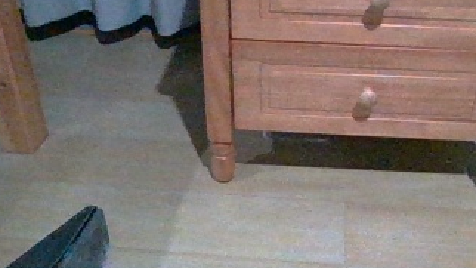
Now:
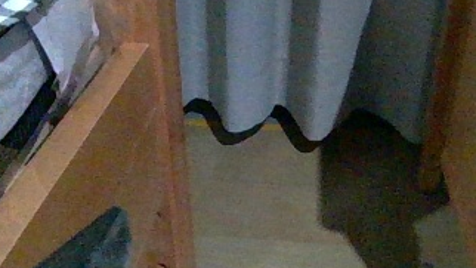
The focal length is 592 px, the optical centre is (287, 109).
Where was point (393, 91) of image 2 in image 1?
hidden
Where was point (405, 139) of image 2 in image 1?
hidden
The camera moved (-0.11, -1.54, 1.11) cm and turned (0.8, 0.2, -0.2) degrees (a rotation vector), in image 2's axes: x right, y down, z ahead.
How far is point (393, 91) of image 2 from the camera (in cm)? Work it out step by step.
Same point in image 1: hidden, so can't triangulate
Estimated depth ≈ 97.7 cm
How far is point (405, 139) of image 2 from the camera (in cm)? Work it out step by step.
Same point in image 1: hidden, so can't triangulate
Estimated depth ≈ 105.0 cm
